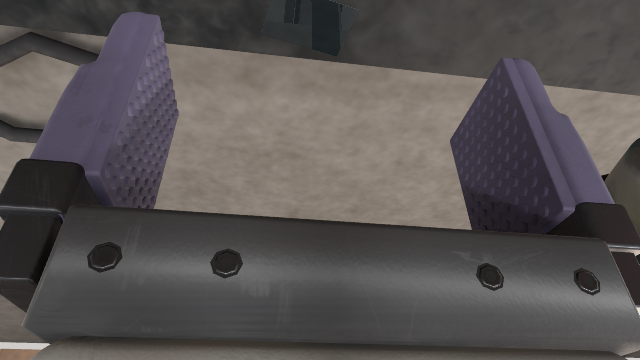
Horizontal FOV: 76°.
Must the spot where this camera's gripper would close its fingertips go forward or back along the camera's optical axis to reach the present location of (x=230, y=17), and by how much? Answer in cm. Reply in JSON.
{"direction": "forward", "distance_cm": 35.2}

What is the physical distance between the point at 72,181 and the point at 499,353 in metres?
0.08

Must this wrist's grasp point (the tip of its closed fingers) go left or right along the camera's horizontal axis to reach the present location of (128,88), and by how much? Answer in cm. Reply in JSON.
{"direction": "left", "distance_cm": 4.5}

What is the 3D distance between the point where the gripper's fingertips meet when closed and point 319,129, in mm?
1852

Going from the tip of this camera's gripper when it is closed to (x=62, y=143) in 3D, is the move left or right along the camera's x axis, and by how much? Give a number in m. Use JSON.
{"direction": "left", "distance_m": 0.052}

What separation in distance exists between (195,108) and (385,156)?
972mm

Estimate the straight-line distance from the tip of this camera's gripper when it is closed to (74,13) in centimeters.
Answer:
47.8

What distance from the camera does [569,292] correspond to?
6.9cm

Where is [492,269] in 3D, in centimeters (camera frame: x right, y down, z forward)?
(2.9, 1.5, 6.9)

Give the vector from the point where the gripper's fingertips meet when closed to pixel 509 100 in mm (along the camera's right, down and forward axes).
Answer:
(50, 7, -15)

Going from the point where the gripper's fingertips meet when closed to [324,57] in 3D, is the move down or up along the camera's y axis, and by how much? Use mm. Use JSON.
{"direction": "up", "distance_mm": 129}

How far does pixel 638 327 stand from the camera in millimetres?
67

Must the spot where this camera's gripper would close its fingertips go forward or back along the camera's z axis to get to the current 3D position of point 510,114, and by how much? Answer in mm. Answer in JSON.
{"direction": "back", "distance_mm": 18}

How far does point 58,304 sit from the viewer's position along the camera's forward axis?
0.06 meters

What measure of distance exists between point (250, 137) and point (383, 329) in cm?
199.4

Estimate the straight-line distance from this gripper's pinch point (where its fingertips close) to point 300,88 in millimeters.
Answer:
1669

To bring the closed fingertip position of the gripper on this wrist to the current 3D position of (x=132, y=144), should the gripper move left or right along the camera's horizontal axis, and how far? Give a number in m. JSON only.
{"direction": "left", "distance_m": 0.045}

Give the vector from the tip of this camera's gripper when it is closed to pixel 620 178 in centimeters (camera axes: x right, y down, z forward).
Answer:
(20.3, 2.8, 15.3)

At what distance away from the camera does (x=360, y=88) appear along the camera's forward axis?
1.76 meters

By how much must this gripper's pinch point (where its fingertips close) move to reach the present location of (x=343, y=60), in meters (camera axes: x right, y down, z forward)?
(0.028, -0.126, 0.403)
